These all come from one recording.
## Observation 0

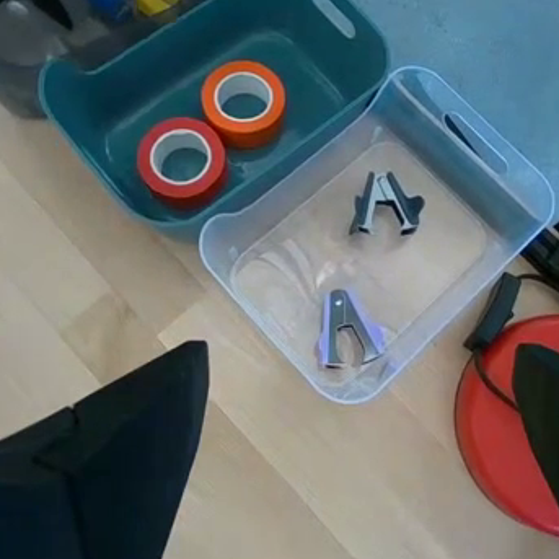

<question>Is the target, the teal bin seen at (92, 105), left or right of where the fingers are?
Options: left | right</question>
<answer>left</answer>
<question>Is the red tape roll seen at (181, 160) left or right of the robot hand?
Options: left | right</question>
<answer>left</answer>
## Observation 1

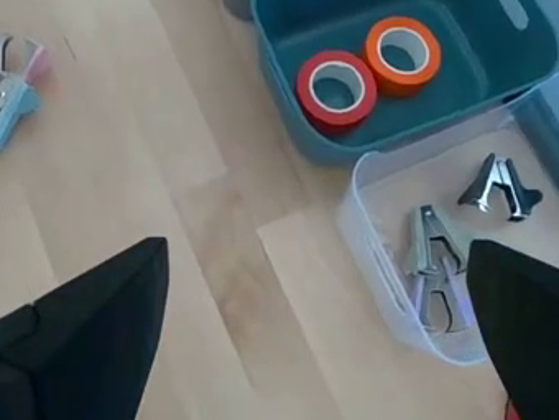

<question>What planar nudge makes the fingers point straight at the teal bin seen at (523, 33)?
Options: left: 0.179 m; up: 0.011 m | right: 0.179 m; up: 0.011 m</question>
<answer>right: 0.179 m; up: 0.011 m</answer>
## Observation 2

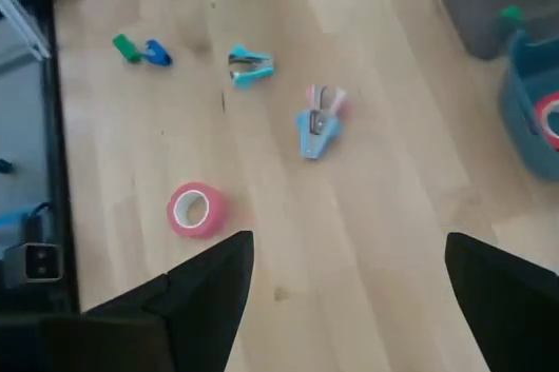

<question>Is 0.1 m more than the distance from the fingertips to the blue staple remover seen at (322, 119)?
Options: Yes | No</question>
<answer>No</answer>
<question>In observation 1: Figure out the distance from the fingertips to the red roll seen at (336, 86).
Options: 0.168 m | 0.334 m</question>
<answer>0.334 m</answer>
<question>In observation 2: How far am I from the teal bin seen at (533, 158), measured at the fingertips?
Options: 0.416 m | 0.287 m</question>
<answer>0.287 m</answer>
